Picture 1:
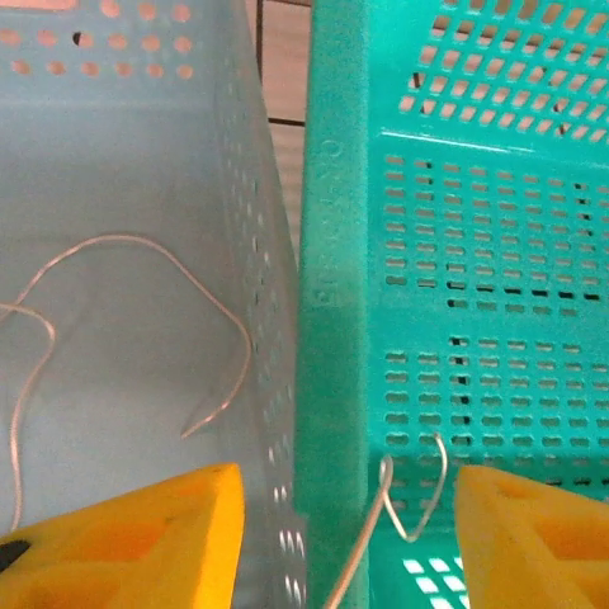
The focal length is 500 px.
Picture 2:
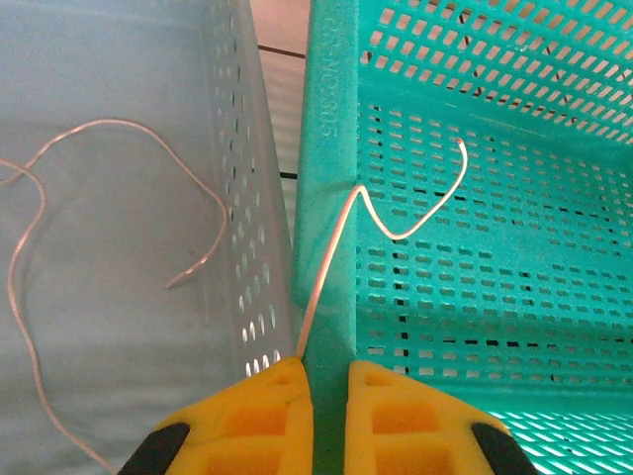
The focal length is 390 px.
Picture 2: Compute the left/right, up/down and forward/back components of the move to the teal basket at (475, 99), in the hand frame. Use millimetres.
Right by 113 millimeters, up by 38 millimeters, forward by 229 millimeters
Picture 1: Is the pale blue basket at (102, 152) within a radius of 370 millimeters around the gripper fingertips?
Yes
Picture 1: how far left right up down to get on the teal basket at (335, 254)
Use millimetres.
Left by 3 millimeters, up by 27 millimeters
